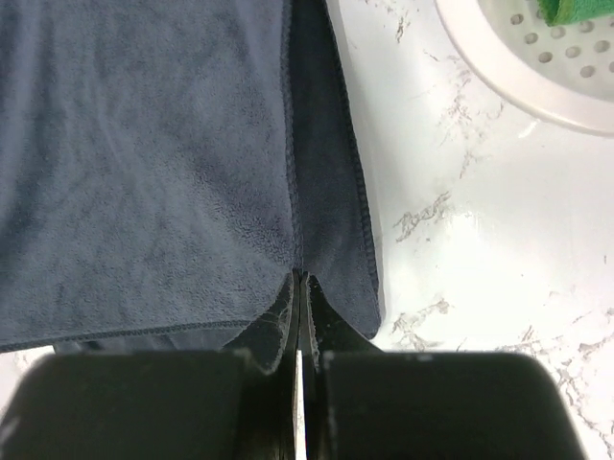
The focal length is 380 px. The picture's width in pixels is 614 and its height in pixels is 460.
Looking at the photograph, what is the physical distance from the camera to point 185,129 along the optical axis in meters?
0.23

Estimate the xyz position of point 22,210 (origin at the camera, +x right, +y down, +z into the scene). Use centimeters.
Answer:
(-20.7, -1.5, 27.1)

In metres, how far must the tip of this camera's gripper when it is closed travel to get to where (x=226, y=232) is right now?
0.08

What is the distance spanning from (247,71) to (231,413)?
0.21 m

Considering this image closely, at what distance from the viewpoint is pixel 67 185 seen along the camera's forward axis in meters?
0.27

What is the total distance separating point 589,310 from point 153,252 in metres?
0.26

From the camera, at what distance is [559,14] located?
0.566 ft

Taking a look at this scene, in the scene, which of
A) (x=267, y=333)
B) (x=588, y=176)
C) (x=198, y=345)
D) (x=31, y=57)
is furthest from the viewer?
(x=31, y=57)

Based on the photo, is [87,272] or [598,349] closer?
[598,349]

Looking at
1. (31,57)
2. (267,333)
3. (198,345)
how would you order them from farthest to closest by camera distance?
(31,57)
(198,345)
(267,333)

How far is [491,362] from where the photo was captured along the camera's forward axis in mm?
34

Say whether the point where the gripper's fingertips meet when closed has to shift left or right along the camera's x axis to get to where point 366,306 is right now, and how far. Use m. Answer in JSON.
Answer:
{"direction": "right", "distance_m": 0.039}

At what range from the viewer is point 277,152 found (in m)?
0.21

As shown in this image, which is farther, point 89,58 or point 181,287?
point 89,58

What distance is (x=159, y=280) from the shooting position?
234mm

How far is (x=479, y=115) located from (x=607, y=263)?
0.10m

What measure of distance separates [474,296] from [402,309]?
0.04 metres

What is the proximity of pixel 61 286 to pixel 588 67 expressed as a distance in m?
0.34

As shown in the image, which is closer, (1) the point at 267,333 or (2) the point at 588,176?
(1) the point at 267,333

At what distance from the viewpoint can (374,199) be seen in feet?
0.74

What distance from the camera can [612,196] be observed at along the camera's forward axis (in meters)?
0.19

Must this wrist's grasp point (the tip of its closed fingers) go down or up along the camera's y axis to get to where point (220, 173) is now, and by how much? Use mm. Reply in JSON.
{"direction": "up", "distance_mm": 54}

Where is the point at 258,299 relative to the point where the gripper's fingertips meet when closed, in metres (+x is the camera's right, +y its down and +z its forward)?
(-0.024, 0.018, 0.061)

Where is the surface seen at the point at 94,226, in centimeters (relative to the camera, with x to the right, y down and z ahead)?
(-14.6, -0.3, 25.8)

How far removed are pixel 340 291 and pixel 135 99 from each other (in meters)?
0.18

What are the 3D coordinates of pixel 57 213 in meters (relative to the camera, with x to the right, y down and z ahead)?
(-0.179, -0.013, 0.267)

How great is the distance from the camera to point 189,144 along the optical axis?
0.754 ft
